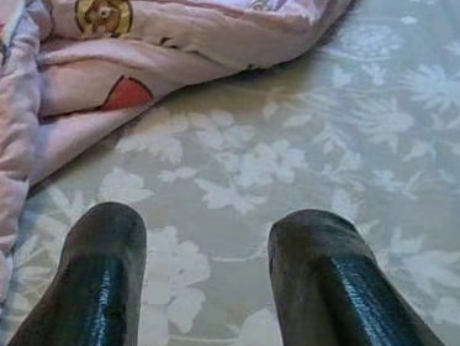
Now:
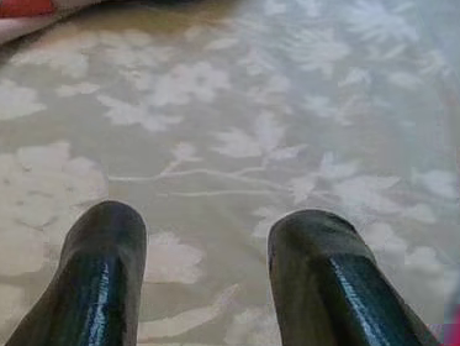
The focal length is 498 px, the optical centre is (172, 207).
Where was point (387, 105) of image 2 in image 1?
[451, 178]
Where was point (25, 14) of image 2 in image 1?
[127, 105]
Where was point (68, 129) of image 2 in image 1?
[173, 213]
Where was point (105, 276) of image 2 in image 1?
on the gripper
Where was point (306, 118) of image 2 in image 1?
[377, 194]
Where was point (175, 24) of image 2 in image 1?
[254, 102]
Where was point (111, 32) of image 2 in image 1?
[199, 114]
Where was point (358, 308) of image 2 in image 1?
on the gripper
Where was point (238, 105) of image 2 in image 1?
[316, 184]
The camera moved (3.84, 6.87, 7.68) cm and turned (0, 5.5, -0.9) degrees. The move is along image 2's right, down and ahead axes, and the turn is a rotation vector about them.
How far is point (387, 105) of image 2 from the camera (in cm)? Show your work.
In image 1: (451, 178)
Lens distortion: small
With the camera's turn undone = (451, 178) rotated by (0, -5.5, 0.9) degrees = (392, 183)
Shift in y = 183 - 105 = 78 px
Pixels from centre = 183 - 207 = -24 px
Depth = (focal length × move down - pixels from centre × move ahead) / shift = (498 × 6.87 - (-24) × 7.68) / 78 = (3421.26 - (-184.32)) / 78 = 3605.58 / 78 = 46.2 cm
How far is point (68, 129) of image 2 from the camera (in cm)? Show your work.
In image 1: (173, 213)
Lens distortion: small
With the camera's turn undone = (173, 213) rotated by (0, -5.5, 0.9) degrees = (125, 213)
Shift in y = 213 - 129 = 84 px
Pixels from centre = 213 - 207 = 6 px
Depth = (focal length × move down - pixels from centre × move ahead) / shift = (498 × 6.87 - 6 × 7.68) / 84 = (3421.26 - 46.08) / 84 = 3375.18 / 84 = 40.2 cm
